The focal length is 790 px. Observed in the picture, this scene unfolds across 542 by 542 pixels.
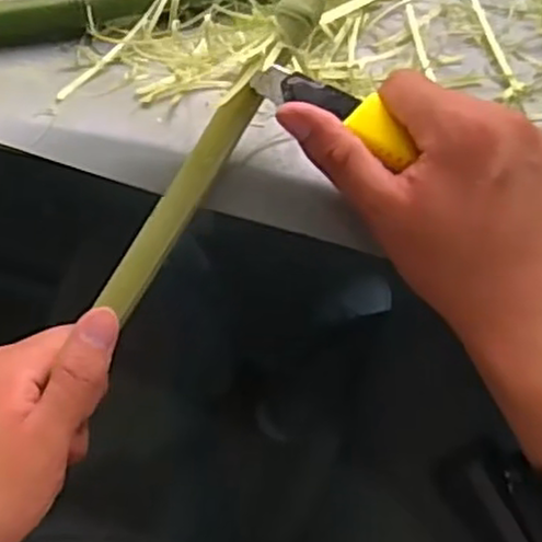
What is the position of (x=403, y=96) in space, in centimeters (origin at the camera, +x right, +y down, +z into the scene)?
(5.9, -7.9, 36.2)

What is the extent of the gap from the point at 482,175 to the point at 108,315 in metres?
0.172

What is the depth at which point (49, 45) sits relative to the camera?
0.412m

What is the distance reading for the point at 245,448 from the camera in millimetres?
1116

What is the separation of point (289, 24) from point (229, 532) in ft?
2.830

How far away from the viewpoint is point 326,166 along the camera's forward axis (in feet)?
1.181

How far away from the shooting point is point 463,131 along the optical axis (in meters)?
0.335

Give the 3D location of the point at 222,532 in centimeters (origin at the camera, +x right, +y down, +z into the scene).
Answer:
(-7.0, 34.4, 108.7)

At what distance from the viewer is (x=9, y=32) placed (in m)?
0.398

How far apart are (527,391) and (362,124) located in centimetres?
13.2

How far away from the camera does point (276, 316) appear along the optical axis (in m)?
1.122

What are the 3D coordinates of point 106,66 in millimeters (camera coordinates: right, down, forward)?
(-88, -110, 407)

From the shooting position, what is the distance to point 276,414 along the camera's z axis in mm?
1115

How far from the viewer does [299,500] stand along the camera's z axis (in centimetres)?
109.3

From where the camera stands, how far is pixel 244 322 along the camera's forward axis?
112.8 cm
